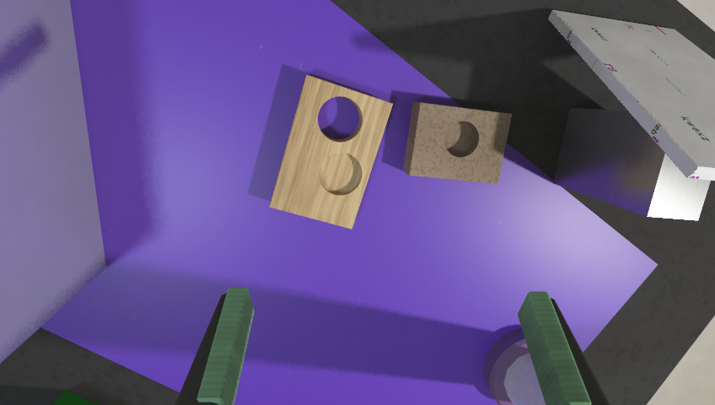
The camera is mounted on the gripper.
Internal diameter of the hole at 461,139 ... 3 cm
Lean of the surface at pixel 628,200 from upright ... 0 deg
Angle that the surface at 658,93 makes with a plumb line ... 32 deg
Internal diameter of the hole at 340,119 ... 4 cm
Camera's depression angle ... 74 deg
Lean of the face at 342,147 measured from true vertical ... 90 deg
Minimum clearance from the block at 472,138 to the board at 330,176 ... 2 cm
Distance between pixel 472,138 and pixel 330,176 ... 13 cm
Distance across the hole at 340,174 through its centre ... 4 cm
